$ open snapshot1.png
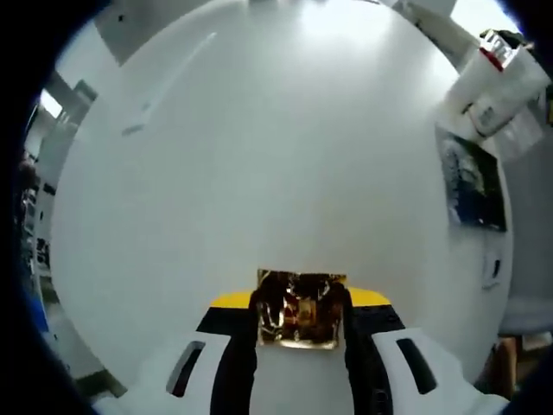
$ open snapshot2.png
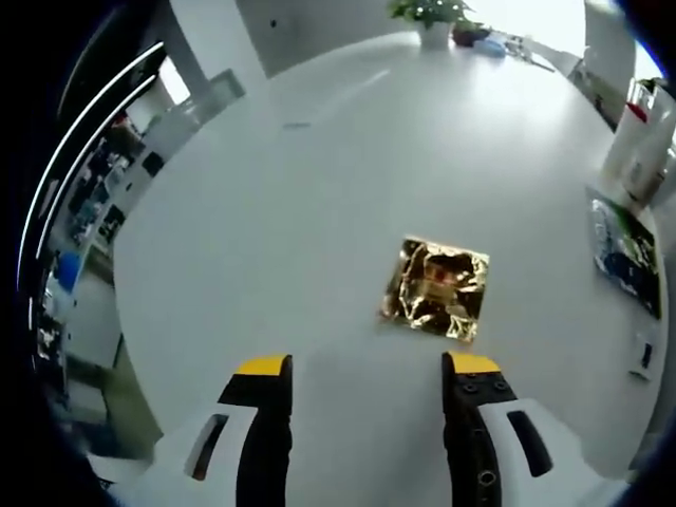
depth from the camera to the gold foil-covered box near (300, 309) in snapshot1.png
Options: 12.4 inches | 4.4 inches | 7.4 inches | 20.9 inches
4.4 inches
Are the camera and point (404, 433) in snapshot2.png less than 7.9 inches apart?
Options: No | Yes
Yes
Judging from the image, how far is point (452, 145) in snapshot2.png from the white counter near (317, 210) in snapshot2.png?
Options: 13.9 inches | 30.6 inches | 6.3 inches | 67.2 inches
6.3 inches
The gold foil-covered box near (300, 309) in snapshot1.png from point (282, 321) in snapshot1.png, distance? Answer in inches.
0.7 inches
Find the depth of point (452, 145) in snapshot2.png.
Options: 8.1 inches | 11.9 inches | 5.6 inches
8.1 inches
